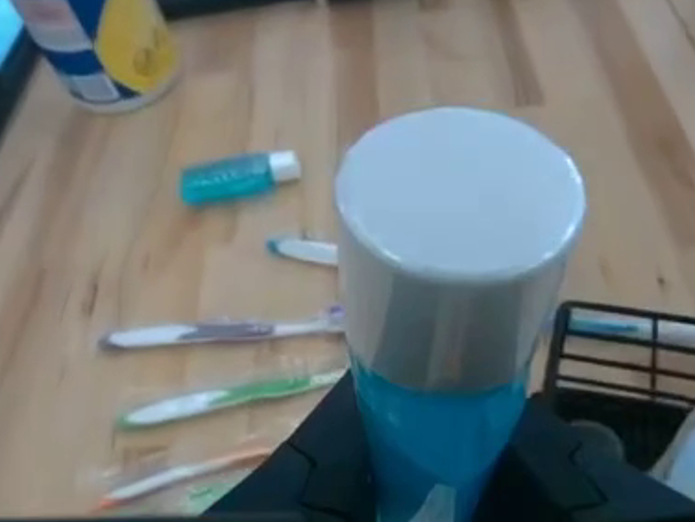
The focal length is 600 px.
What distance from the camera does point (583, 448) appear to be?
0.234 ft

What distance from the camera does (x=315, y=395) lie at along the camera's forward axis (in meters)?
0.349

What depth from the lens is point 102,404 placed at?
0.370 m

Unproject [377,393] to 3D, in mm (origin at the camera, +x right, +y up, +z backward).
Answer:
(3, -13, -60)

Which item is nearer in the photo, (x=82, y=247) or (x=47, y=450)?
(x=47, y=450)

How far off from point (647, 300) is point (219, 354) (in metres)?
0.264

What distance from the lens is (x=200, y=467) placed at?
32.9 centimetres

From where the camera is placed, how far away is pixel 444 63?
52.3 centimetres

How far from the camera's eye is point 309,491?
61 mm

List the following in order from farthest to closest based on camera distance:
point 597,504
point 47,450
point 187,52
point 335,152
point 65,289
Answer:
point 187,52, point 335,152, point 65,289, point 47,450, point 597,504

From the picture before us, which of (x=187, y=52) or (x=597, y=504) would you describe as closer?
(x=597, y=504)

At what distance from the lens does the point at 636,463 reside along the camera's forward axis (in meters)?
0.275

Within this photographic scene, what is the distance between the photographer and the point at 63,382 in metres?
0.386

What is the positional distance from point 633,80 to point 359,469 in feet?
1.610

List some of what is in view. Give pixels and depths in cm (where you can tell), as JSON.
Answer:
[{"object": "small teal tube", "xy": [235, 176], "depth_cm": 45.3}, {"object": "black wire-frame basket", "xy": [655, 369]}, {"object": "big white cap", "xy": [457, 217], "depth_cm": 4.8}]

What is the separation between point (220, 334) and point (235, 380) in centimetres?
3.4

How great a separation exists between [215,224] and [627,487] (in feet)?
1.351

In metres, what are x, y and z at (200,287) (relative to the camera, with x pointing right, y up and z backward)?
(-0.101, -0.019, -0.415)
